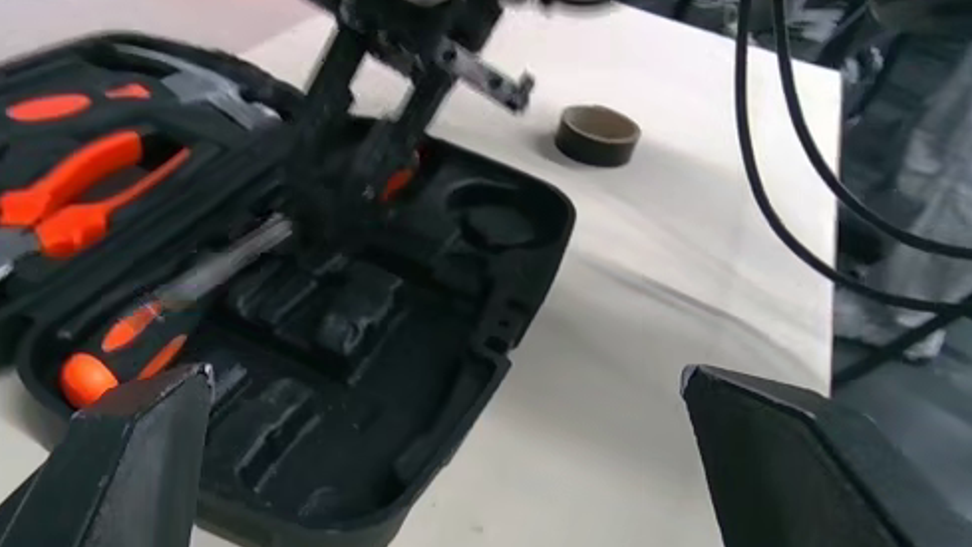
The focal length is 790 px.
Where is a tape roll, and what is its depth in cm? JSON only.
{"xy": [601, 130], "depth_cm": 47.0}
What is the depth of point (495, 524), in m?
0.248
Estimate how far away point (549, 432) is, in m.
0.281
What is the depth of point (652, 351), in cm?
33.0
